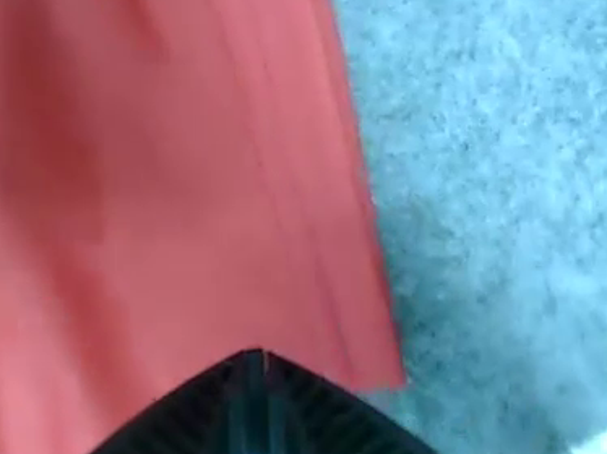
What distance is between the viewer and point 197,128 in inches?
5.64

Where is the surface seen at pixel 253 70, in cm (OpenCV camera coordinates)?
(-0.9, -2.9, 13.9)

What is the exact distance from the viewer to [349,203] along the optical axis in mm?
156

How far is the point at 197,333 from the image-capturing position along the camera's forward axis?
167 mm

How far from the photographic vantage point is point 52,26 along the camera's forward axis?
0.130m

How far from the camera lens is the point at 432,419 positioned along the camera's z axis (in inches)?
7.23

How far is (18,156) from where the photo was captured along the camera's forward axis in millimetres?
139

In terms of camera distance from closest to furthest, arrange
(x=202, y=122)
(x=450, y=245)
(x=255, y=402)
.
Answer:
(x=255, y=402), (x=202, y=122), (x=450, y=245)

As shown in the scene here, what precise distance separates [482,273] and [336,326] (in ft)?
0.118

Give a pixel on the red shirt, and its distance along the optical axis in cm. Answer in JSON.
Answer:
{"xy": [117, 179], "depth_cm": 14.6}

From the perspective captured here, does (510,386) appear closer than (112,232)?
No

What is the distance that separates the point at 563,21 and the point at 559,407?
0.093 meters

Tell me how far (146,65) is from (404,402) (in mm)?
102

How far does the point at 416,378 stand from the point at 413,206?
47 mm

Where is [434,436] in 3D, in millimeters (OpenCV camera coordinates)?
(33, 54, 185)

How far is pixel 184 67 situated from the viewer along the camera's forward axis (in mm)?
137

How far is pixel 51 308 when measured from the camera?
152 millimetres

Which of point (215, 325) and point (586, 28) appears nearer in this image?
point (586, 28)
